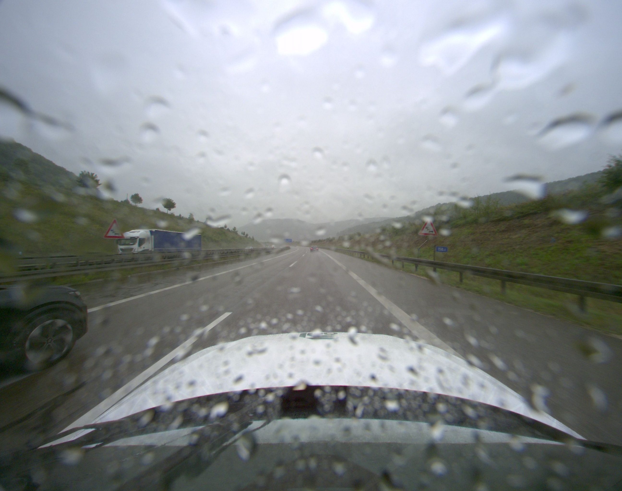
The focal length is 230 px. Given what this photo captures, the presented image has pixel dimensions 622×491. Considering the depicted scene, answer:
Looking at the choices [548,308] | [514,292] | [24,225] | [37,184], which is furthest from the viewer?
[37,184]

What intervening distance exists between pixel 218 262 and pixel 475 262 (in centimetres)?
2195

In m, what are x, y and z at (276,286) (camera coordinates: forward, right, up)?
(8.82, -1.47, -1.60)

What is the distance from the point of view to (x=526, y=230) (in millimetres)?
12984

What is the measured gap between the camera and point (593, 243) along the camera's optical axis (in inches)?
348

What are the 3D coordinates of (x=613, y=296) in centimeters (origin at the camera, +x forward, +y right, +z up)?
(421, 540, -95)

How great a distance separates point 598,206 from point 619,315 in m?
8.64

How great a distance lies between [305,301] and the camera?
6334 mm

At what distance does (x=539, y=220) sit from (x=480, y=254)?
136 inches

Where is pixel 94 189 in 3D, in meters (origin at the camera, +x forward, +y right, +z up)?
(11.91, -11.30, 2.76)

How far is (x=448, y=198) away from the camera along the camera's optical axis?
12.4 meters

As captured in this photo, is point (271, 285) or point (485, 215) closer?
point (271, 285)

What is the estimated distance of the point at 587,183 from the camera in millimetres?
13431

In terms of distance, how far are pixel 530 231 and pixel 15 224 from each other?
54983 millimetres

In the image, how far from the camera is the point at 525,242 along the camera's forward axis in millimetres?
11850

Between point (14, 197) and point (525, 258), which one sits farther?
point (14, 197)

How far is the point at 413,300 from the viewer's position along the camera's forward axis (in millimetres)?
6315

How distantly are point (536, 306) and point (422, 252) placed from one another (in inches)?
230

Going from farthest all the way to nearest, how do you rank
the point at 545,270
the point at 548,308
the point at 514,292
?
the point at 545,270 → the point at 514,292 → the point at 548,308

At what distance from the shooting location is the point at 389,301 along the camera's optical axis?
6.12 m

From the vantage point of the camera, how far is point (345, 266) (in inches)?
643

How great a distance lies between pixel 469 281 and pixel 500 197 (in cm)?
1249

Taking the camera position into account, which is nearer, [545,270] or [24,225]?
[545,270]
